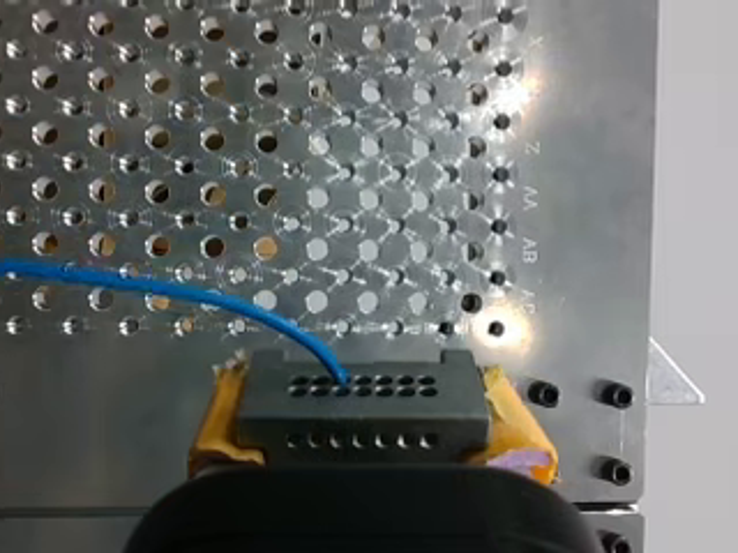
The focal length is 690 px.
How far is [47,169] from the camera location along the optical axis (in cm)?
25.3

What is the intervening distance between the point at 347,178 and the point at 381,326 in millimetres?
58

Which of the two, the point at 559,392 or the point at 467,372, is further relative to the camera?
the point at 559,392

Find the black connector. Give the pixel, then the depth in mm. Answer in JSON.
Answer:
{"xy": [360, 404], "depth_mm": 109}

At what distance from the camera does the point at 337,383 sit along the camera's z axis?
4.47 inches

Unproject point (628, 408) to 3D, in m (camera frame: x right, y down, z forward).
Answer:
(0.103, 0.053, 0.278)

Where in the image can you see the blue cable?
(88,275)

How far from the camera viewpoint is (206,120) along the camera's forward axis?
0.852 feet

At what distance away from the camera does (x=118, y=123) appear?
256 mm

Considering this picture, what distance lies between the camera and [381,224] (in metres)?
0.267

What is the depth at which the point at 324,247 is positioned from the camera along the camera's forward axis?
26.5cm

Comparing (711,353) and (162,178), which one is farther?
(711,353)

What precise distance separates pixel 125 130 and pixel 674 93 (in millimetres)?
219

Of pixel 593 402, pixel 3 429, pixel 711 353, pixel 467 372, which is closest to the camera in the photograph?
pixel 467 372

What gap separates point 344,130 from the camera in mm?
265

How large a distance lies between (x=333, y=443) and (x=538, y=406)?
0.184m

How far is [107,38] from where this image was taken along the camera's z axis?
256 millimetres

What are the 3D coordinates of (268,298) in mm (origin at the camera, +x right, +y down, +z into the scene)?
(-38, 8, 262)
